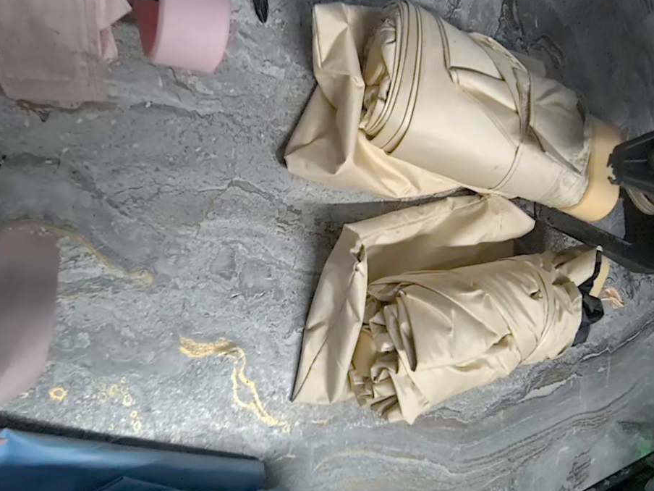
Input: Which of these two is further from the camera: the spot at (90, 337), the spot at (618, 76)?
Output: Probably the spot at (618, 76).
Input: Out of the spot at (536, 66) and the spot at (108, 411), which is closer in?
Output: The spot at (108, 411) is nearer the lens.
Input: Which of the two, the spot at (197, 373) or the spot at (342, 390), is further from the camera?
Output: The spot at (342, 390) is farther.
